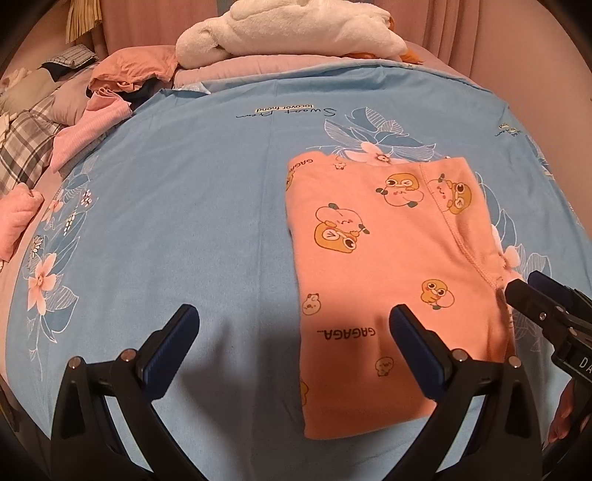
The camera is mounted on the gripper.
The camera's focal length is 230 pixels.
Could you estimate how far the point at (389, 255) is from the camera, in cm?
The depth of the point at (389, 255) is 16.2 centimetres.
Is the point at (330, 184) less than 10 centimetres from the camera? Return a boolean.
False
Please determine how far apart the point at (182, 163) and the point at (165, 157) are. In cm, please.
Between the point at (182, 163) and the point at (165, 157), the distance is 4.9 centimetres.
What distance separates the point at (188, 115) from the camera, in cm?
Looking through the camera, the point at (188, 115) is about 36.5 centimetres away.
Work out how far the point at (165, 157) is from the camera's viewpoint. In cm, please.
Relative to the camera, the point at (165, 157) sits at a depth of 28.9 centimetres.
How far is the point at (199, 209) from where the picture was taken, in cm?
Looking through the camera, the point at (199, 209) is about 22.3 centimetres away.
